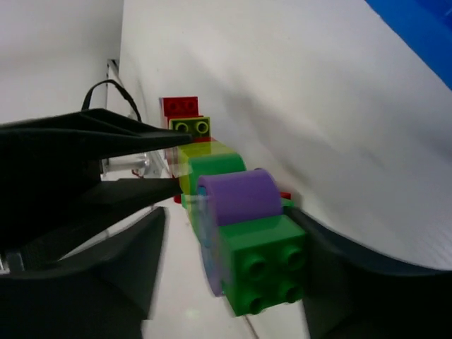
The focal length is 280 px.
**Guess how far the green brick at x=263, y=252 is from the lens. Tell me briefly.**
From the lens, the green brick at x=263, y=252 is about 101 millimetres away.

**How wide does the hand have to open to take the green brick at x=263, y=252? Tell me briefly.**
The estimated width of the green brick at x=263, y=252 is 33 millimetres.

